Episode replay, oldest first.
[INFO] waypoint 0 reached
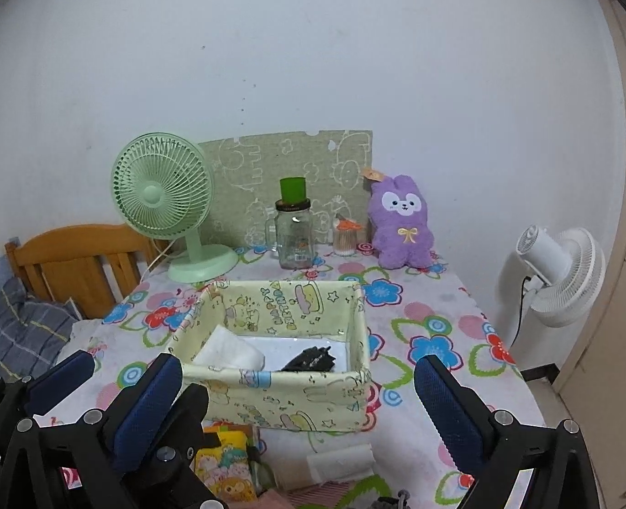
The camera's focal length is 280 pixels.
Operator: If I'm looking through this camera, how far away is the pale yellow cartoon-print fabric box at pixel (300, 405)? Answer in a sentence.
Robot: The pale yellow cartoon-print fabric box at pixel (300, 405) is at a depth of 22.7 centimeters.
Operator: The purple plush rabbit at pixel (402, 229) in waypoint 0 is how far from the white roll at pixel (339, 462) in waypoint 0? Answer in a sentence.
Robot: The 3D distance between the white roll at pixel (339, 462) in waypoint 0 and the purple plush rabbit at pixel (402, 229) in waypoint 0 comes to 45.8 centimeters.
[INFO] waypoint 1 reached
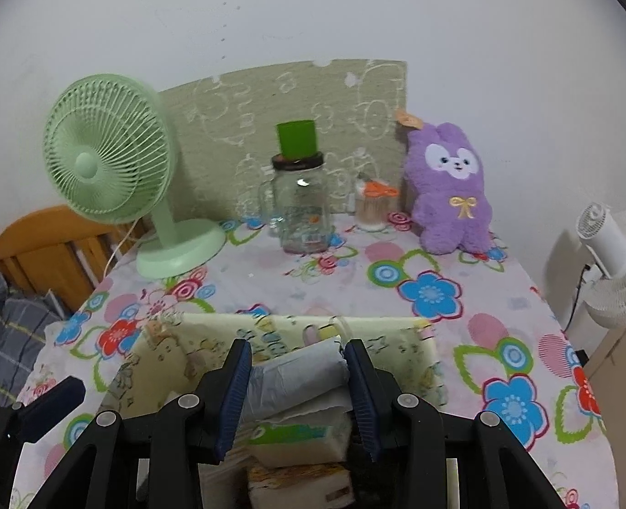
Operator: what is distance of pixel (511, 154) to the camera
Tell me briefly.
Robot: The distance between the lens and pixel (511, 154) is 43.2 centimeters.
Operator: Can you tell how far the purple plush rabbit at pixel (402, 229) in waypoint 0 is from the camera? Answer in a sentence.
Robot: The depth at the purple plush rabbit at pixel (402, 229) in waypoint 0 is 56.0 centimeters.
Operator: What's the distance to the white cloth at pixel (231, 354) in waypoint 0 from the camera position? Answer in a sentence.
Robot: The distance from the camera to the white cloth at pixel (231, 354) in waypoint 0 is 29.3 centimeters.
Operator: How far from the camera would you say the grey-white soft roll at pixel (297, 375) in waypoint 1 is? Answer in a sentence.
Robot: In camera coordinates, the grey-white soft roll at pixel (297, 375) in waypoint 1 has a depth of 10.6 centimeters.
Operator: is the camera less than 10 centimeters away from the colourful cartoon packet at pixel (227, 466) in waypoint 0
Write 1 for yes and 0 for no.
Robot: 0
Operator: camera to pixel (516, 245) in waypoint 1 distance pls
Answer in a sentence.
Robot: Pixel (516, 245) in waypoint 1 appears at a camera distance of 53.6 centimeters.
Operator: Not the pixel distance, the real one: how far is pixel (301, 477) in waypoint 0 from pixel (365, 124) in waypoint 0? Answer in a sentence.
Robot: As the crow flies, pixel (301, 477) in waypoint 0 to pixel (365, 124) in waypoint 0 is 65.6 centimeters.
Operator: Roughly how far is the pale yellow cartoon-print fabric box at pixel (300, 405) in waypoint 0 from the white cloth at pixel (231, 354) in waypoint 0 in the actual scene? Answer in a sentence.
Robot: The vector from the pale yellow cartoon-print fabric box at pixel (300, 405) in waypoint 0 to the white cloth at pixel (231, 354) in waypoint 0 has a length of 10.7 centimeters.
